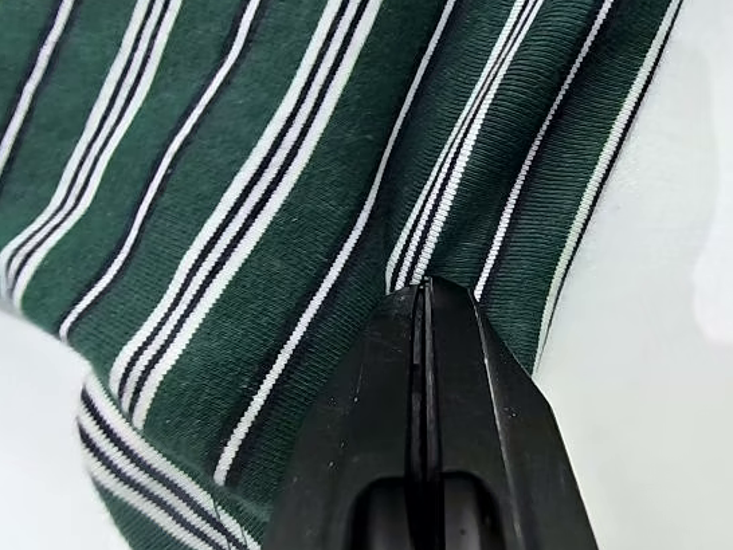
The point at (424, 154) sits 9.6cm from the camera.
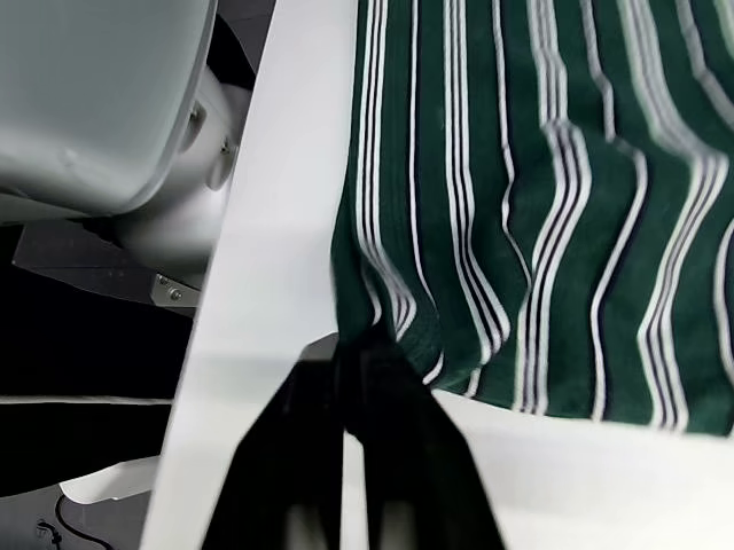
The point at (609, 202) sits 14.1cm from the camera.
